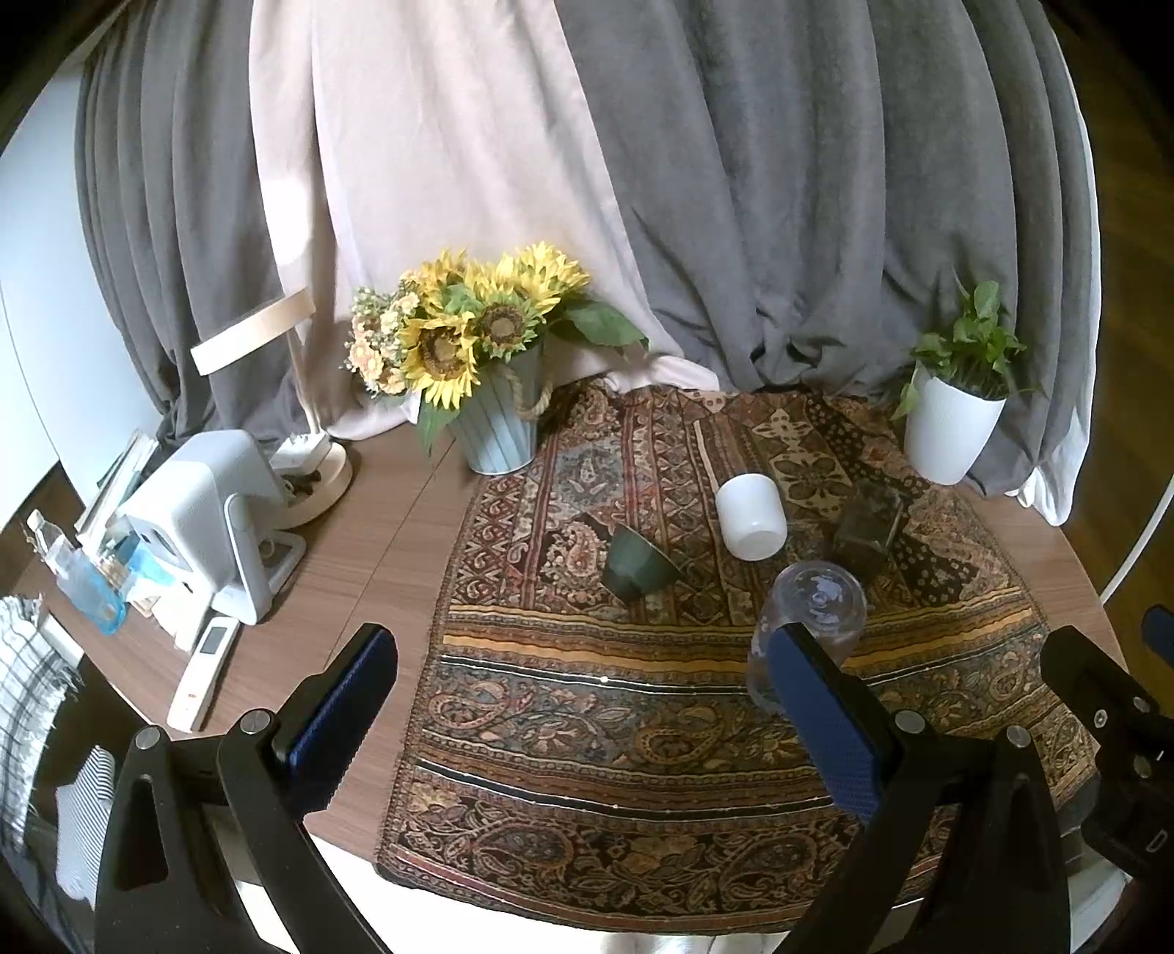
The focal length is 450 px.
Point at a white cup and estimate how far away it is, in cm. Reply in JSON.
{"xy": [752, 518], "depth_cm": 40.0}
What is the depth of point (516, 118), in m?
0.38
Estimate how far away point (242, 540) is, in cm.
36.8
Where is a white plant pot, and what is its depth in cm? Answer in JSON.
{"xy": [947, 432], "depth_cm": 42.5}
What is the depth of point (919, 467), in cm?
49.5
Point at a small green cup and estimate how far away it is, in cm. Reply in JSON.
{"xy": [637, 568], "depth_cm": 37.4}
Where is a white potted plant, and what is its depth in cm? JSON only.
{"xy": [955, 395], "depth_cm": 38.7}
